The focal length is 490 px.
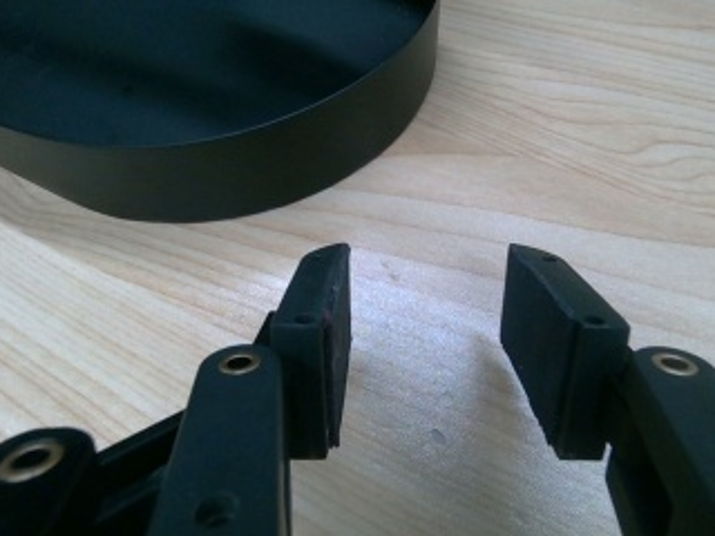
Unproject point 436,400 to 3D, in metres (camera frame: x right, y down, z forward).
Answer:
(0.018, 0.030, 0.109)

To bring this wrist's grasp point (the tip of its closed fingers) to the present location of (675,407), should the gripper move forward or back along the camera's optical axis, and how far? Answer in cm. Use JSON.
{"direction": "back", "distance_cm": 5.5}

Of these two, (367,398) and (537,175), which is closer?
(367,398)

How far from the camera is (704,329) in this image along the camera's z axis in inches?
4.46

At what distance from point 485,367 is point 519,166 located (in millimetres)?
65

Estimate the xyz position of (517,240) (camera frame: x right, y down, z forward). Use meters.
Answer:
(0.044, -0.008, 0.130)

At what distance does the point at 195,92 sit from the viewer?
0.166 meters

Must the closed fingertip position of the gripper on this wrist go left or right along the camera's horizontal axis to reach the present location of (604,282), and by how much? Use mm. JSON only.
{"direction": "right", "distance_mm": 48}

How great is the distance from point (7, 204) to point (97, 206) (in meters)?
0.032

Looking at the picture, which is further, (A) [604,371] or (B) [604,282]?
(B) [604,282]

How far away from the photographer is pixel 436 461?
10.3 centimetres

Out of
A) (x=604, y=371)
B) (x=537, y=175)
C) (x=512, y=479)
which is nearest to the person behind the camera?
(x=604, y=371)

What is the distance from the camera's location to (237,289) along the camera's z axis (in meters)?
0.128

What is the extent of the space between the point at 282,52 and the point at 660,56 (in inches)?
5.32

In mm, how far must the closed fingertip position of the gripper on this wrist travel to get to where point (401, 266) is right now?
19

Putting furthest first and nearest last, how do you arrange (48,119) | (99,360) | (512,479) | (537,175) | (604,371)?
1. (48,119)
2. (537,175)
3. (99,360)
4. (512,479)
5. (604,371)

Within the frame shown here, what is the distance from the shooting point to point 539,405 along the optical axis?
0.082 m

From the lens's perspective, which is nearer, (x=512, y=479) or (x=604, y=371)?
(x=604, y=371)

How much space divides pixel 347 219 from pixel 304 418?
0.238 feet

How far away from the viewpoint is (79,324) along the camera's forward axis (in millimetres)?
126

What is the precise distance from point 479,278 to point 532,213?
27 millimetres

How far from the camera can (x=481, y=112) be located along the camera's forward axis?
15.6 cm

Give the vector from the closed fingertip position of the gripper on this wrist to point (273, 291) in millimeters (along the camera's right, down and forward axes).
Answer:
(-37, 0, 16)

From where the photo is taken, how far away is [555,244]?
129 mm

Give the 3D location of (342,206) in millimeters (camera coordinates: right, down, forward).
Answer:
(-4, -18, 140)

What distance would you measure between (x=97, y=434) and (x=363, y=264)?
73 mm

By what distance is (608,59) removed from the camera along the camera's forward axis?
16.6 centimetres
